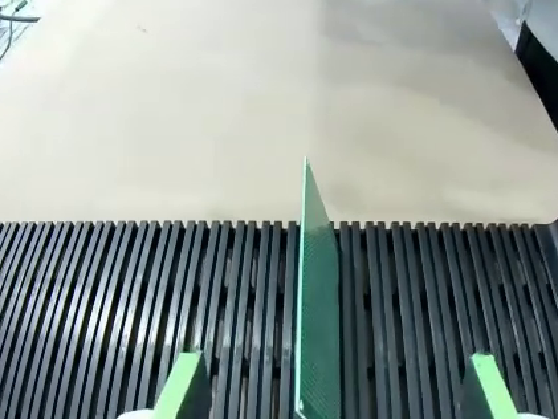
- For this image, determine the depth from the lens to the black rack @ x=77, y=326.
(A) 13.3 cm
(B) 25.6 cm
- B
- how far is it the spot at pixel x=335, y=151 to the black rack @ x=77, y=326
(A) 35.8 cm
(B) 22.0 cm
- B
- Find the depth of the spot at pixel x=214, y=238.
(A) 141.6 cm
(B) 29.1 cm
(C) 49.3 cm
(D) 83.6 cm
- B
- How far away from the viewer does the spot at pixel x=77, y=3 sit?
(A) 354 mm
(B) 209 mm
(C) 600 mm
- C
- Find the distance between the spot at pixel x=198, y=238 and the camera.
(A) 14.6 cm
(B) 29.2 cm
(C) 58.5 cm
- B
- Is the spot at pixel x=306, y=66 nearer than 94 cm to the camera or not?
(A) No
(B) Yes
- B
